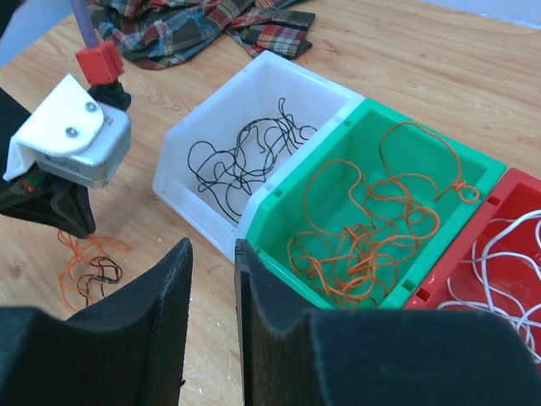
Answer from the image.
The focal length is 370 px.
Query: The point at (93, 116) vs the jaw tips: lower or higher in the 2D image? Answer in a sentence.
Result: The point at (93, 116) is higher in the 2D image.
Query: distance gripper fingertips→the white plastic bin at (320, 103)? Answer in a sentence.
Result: The Euclidean distance from the gripper fingertips to the white plastic bin at (320, 103) is 9.8 inches.
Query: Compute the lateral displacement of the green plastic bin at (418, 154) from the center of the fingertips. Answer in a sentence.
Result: The lateral move that lines the hand up with the green plastic bin at (418, 154) is 6.5 inches right.
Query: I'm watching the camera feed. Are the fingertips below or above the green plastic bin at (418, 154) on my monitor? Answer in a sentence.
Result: In the camera image, the fingertips are below the green plastic bin at (418, 154).
